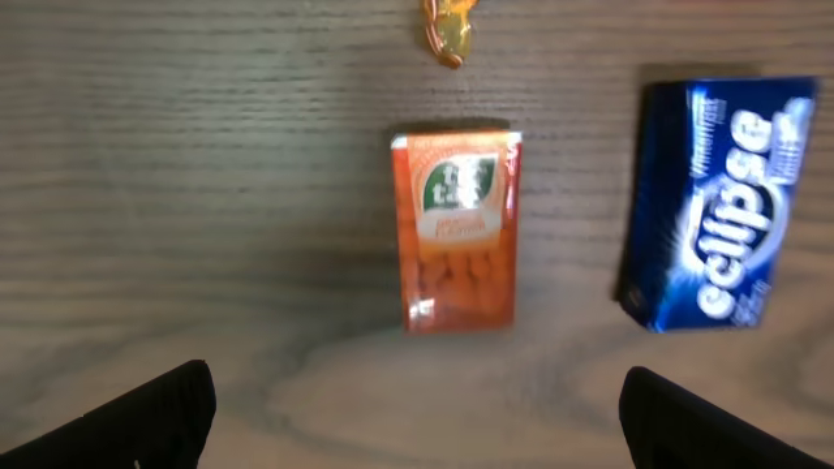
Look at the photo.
[INFO] measured fingertip distance to the orange box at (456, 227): 1.9 in.
[INFO] hand move to the blue pack: Right 3.3 in, up 1.2 in, forward 1.8 in.
[INFO] left-right and up-down from the tool axis to the gold candy: Right 0.3 in, up 2.9 in.
[INFO] fingertip plane to the gold candy: 2.6 in.
